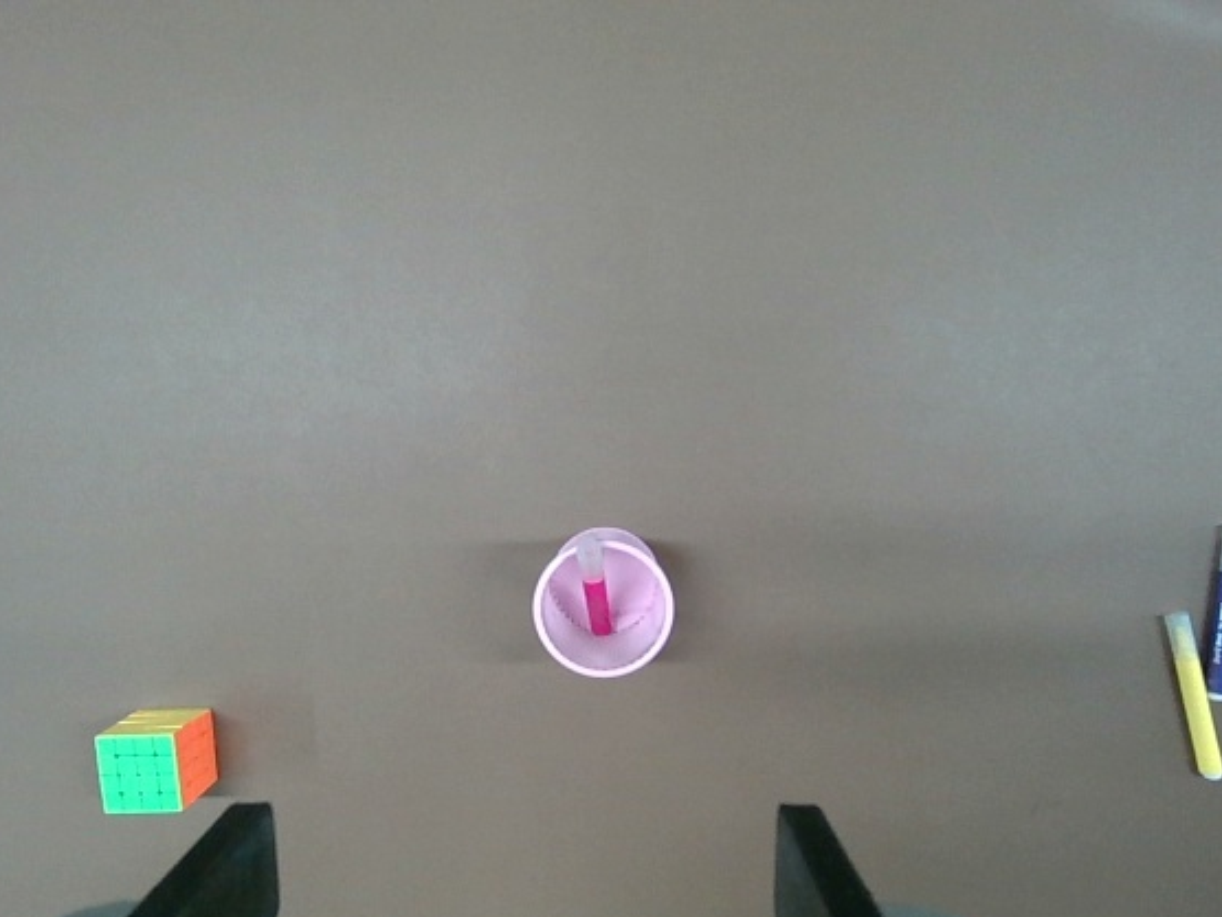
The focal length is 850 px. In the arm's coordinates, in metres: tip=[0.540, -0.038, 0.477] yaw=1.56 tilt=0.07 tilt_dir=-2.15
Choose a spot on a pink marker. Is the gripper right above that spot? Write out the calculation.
Pink marker: at (590, 555)
Going straight down, the gripper lands at: (601, 596)
Error right in the image ≈ -0.005 m
Error up in the image ≈ 0.032 m
Image right, in the arm's axes = (cos(yaw), sin(yaw)) = (cos(1.56), sin(1.56)) = (0.011, 1.000)
Image up, in the arm's axes = (-sin(yaw), cos(yaw)) = (-1.000, 0.011)
Move = error right * image right + error up * image up = -0.005 * (0.011, 1.000) + 0.032 * (-1.000, 0.011) = (-0.032, -0.005) m
New position = tip + move = (0.540, -0.038) + (-0.032, -0.005) = (0.508, -0.043) m
Distance to move = sqrt((-0.032)^2 + (-0.005)^2) = 0.032 m
Lined up (within 0.02 m)? 0.032 >= 0.02, so no
